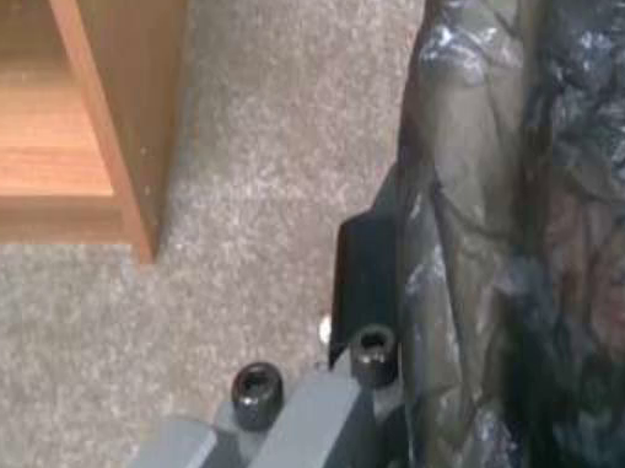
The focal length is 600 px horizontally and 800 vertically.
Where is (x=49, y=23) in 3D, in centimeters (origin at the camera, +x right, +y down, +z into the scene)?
(-21.3, -13.0, 50.5)

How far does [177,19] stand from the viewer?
0.57 metres

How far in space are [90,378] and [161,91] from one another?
0.18 metres

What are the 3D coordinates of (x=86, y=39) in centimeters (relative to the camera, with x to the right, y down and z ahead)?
(-12.2, -8.0, 33.6)

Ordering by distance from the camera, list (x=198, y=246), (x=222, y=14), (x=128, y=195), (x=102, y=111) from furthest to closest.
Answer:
(x=222, y=14), (x=198, y=246), (x=128, y=195), (x=102, y=111)

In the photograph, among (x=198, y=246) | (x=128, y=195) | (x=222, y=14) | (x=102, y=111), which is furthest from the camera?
(x=222, y=14)

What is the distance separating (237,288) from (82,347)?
11.8 centimetres

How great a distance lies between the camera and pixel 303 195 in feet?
1.74

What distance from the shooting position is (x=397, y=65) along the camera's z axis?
593mm

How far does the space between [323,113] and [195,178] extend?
0.13 meters

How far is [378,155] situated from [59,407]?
0.30 meters

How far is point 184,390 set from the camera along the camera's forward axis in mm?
464

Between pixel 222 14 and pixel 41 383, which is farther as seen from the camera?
pixel 222 14

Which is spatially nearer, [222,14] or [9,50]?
[9,50]

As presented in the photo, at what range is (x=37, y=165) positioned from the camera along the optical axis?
0.45 meters

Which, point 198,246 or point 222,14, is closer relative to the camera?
point 198,246

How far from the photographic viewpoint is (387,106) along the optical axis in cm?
57.1

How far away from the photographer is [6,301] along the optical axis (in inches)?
19.29

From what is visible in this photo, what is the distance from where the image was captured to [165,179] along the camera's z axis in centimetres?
52.4

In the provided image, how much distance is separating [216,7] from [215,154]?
0.455 feet

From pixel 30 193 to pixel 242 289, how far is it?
162 mm

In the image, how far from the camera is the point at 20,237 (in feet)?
1.65

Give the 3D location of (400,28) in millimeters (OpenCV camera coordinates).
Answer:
(93, -161, 612)
